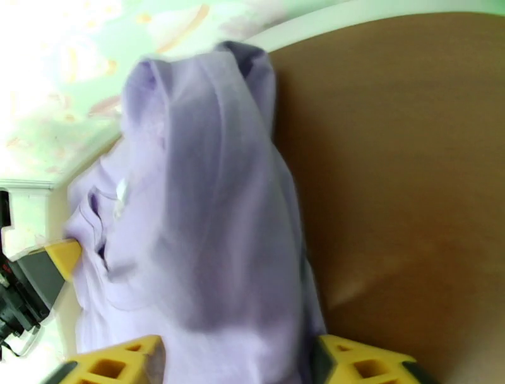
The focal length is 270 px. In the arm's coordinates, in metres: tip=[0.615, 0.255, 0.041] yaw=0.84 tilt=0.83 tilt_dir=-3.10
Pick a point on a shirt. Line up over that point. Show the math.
Shirt: at (208, 208)
Going straight down, the gripper lands at: (252, 341)
Gap right in the picture ≈ -0.003 m
Gap up in the picture ≈ 0.048 m
Picture right, in the arm's axes = (cos(yaw), sin(yaw)) = (cos(0.84), sin(0.84)) = (0.667, 0.745)
Picture up, in the arm's axes = (-sin(yaw), cos(yaw)) = (-0.745, 0.667)
Move = gap right * picture right + gap up * picture up = -0.003 * (0.667, 0.745) + 0.048 * (-0.745, 0.667) = (-0.038, 0.030) m
New position = tip + move = (0.615, 0.255) + (-0.038, 0.030) = (0.577, 0.285) m
Length of the move = sqrt((-0.038)^2 + 0.030^2) = 0.048 m
Lined up before moving (within 0.02 m)? 0.048 >= 0.02, so no
